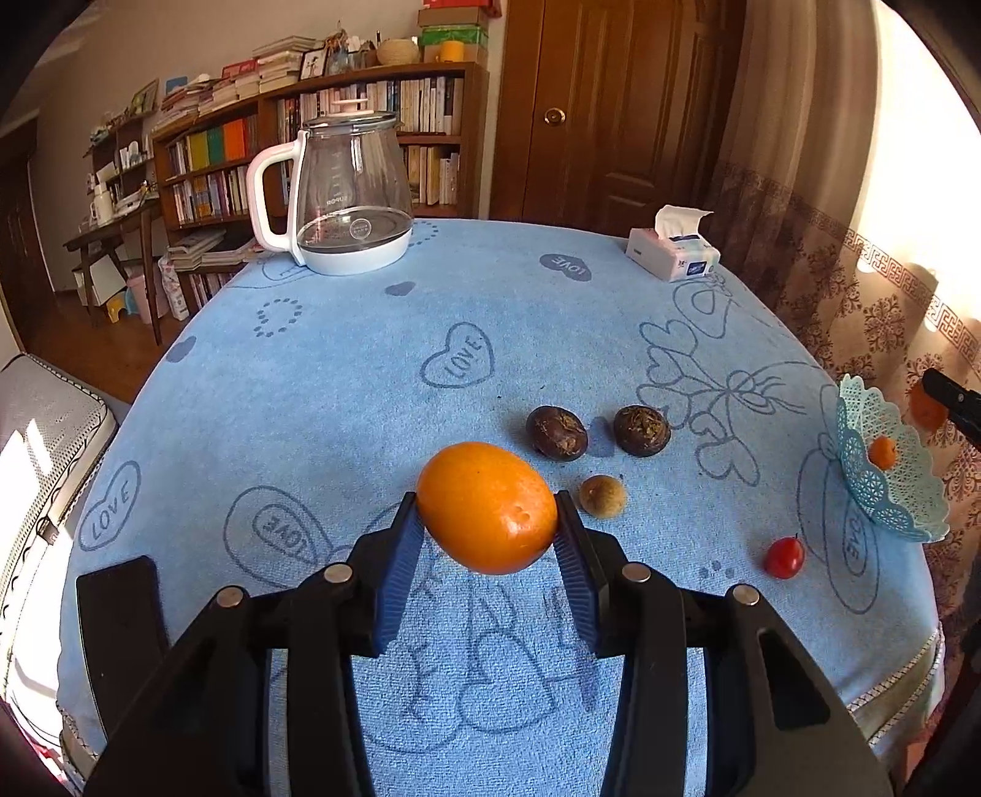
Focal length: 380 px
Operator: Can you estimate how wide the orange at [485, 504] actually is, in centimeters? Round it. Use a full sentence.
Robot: The physical width of the orange at [485, 504] comes out to 4 cm.
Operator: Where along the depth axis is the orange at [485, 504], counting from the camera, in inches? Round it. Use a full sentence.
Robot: The distance between the lens and the orange at [485, 504] is 4 in.
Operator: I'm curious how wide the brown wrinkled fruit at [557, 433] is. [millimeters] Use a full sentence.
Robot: The brown wrinkled fruit at [557, 433] is approximately 41 mm in width.
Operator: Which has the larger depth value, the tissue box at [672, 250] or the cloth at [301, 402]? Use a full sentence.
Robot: Between the cloth at [301, 402] and the tissue box at [672, 250], the one that lies farther from the camera is the tissue box.
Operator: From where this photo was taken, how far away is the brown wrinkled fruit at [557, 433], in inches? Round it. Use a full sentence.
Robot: The estimated depth of the brown wrinkled fruit at [557, 433] from the camera is 9 in.
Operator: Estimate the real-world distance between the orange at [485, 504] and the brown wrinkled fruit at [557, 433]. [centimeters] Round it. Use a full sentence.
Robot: Between the orange at [485, 504] and the brown wrinkled fruit at [557, 433], the distance is 13 cm.
